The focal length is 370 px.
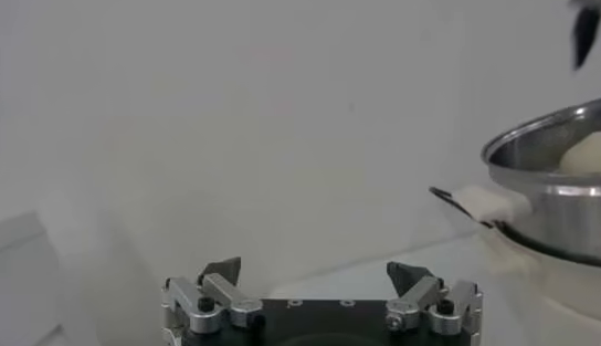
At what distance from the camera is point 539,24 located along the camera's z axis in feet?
1.987

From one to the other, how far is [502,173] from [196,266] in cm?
55.7

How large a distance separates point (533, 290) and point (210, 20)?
590mm

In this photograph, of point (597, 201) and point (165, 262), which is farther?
point (165, 262)

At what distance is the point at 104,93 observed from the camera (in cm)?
63.8

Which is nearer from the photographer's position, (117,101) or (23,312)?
(23,312)

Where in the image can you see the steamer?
[581,191]

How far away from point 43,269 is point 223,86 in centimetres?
41.8

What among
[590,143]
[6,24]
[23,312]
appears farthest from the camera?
[6,24]

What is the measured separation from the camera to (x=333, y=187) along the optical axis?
26.11 inches

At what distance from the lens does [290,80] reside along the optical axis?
63.2 centimetres

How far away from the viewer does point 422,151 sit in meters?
0.649

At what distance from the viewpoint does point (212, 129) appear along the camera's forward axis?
0.648 meters

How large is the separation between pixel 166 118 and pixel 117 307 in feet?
1.280

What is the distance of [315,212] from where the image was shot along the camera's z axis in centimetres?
67.2

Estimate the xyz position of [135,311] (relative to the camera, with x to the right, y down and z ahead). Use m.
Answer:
(-0.330, 0.275, 0.709)

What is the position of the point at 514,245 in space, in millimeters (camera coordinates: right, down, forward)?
(195, 67, 333)

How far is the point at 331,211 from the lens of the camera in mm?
671
